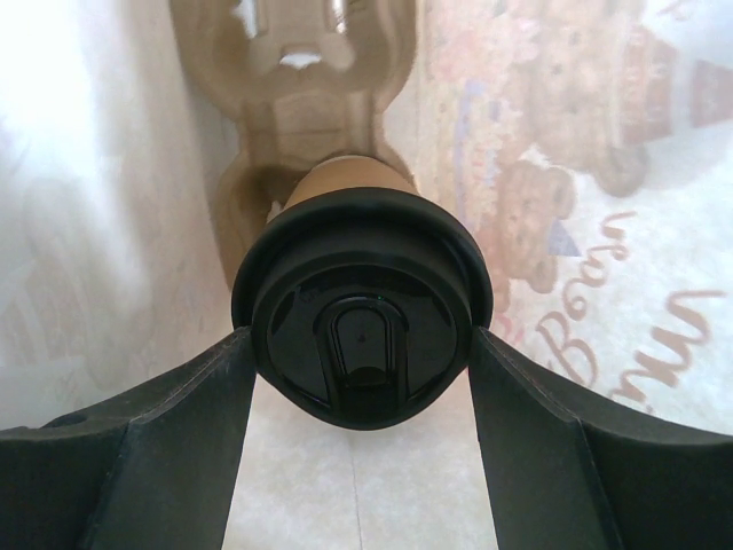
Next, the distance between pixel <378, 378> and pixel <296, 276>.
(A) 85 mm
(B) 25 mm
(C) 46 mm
C

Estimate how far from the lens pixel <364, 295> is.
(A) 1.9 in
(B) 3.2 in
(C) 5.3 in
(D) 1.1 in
C

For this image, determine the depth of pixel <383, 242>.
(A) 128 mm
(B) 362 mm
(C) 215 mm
A

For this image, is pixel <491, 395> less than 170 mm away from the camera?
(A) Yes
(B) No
A

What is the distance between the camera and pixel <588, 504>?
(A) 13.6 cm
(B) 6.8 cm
B

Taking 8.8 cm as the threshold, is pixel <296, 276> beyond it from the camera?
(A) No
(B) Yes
B

